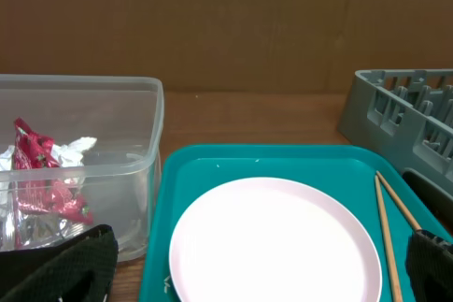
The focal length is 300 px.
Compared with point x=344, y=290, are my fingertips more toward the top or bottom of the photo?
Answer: top
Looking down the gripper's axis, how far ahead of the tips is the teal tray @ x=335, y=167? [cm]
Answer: 28.9 cm
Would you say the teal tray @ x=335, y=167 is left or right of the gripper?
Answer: right
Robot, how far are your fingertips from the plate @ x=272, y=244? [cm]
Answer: 21.0 cm
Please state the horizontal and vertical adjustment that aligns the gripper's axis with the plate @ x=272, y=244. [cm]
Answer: right: 0.9 cm, down: 15.1 cm
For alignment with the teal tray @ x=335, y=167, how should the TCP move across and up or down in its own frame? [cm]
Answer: right: 10.0 cm, down: 15.5 cm
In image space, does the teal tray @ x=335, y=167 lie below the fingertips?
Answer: no
